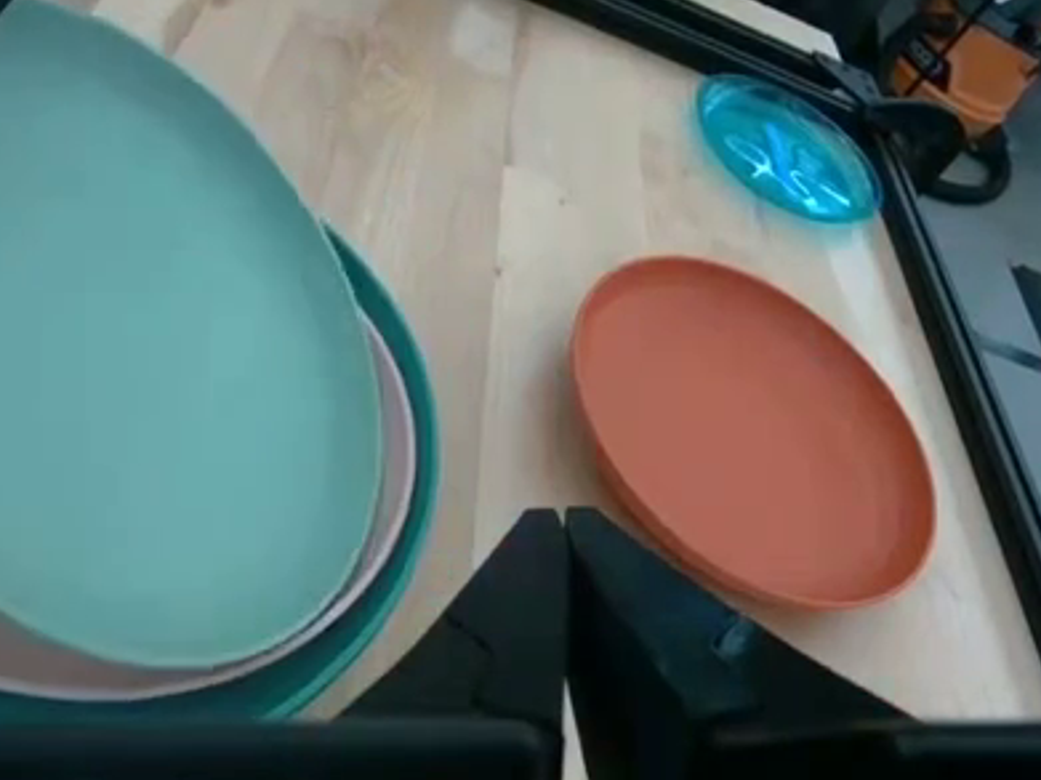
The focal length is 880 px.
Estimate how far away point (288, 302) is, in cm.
30.0
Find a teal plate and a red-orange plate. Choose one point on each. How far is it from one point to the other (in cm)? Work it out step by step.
Teal plate: at (62, 304), depth ≈ 24.1 cm
Red-orange plate: at (762, 456), depth ≈ 41.7 cm
Difference in the image plane ≈ 25.8 cm
Depth difference = 41.7 − 24.1 = 17.6 cm
Straight-line distance = √(difference in the image plane² + depth difference²) = √(25.8² + 17.6²) = 31.2 cm
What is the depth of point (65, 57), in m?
0.249
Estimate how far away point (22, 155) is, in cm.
23.8
